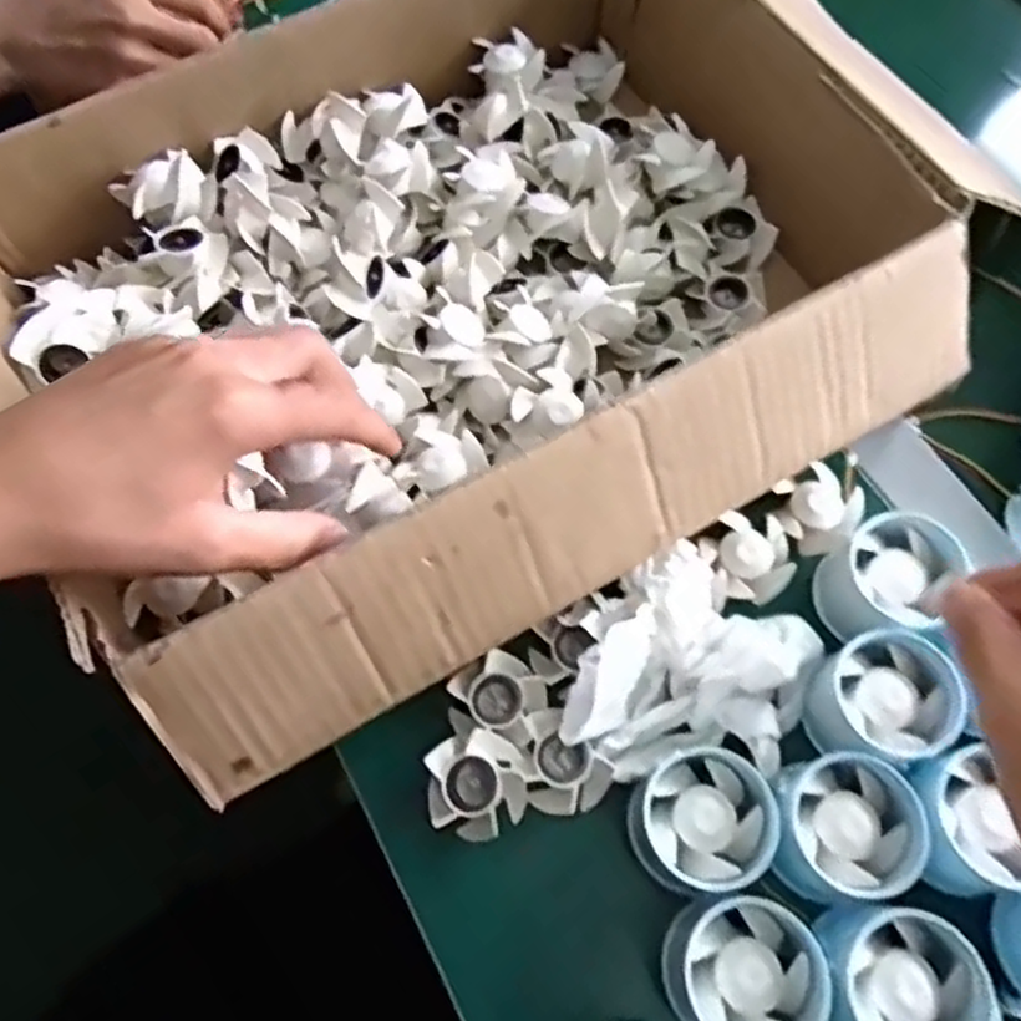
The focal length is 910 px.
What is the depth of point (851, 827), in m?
0.35
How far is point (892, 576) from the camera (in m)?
0.40
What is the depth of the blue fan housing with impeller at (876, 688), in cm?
39.3
